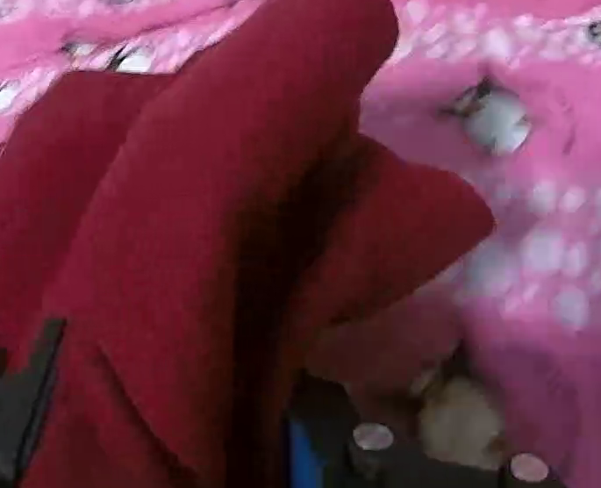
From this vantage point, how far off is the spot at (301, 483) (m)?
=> Around 0.085 m
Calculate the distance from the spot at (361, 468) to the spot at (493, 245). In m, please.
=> Around 0.141 m
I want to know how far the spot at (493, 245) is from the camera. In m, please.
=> Around 0.204 m
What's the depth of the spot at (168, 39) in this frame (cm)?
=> Around 40.2 cm
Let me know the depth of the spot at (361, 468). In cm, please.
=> Around 8.3 cm
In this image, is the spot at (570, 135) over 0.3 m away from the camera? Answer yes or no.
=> No
